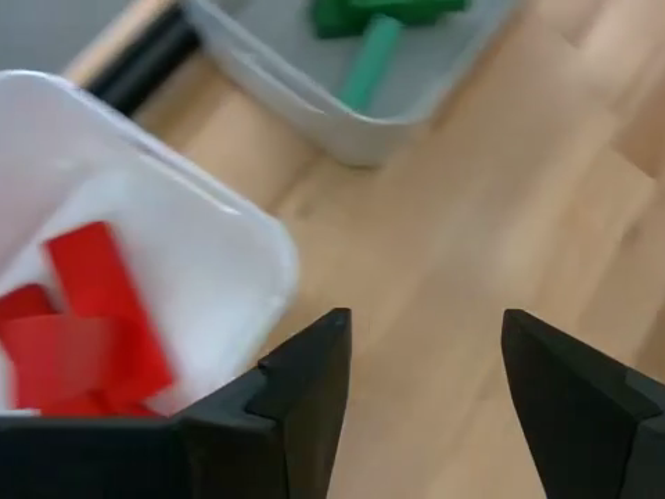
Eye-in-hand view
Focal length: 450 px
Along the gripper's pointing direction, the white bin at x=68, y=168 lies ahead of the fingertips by 12.7 centimeters.
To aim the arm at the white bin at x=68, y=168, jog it 17.4 centimeters to the left and 2.0 centimeters up.
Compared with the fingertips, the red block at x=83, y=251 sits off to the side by 16.3 centimeters to the left.
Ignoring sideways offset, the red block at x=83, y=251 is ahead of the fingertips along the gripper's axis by 10.9 centimeters.
